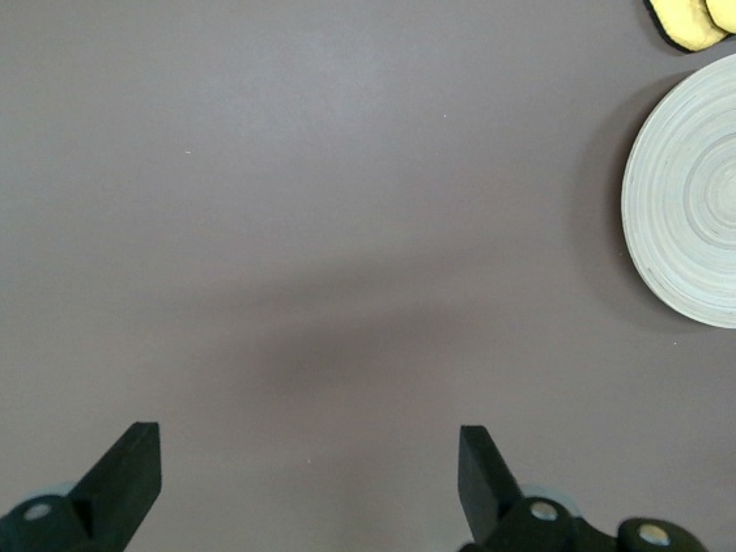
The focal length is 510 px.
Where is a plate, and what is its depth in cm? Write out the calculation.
Position in the image: (689, 189)
Opposite edges: (689, 77), (689, 317)
Span in pixels = 317 - 77 = 240 px
Actual span ~ 26.0 cm
Depth = focal length * actual span / span in pixels = 510 * 26.0 / 240 = 55.2 cm
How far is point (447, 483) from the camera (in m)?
0.616
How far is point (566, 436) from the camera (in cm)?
60.9
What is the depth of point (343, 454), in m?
0.606
